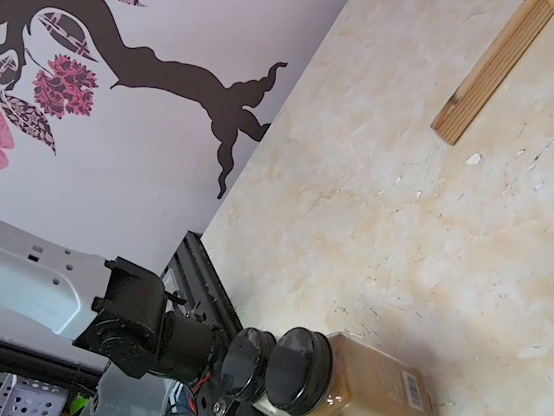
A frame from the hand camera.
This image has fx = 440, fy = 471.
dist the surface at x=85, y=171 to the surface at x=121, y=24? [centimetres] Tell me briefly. The distance is about 21.6 cm.
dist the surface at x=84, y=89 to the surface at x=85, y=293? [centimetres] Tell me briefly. The distance is about 38.2 cm.
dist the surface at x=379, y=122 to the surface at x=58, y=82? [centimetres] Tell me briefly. The distance is about 48.6 cm.
